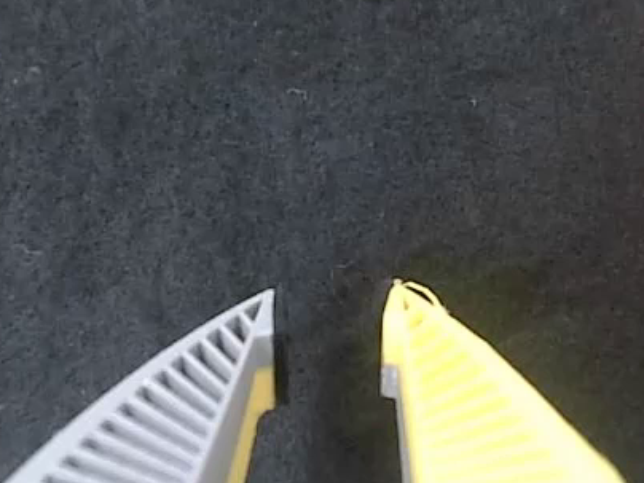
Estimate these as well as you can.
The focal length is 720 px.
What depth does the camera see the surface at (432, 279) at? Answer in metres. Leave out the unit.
0.135
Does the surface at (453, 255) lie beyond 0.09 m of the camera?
Yes
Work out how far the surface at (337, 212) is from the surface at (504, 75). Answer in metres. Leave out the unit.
0.040
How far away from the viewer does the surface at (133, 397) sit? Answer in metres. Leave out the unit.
0.097
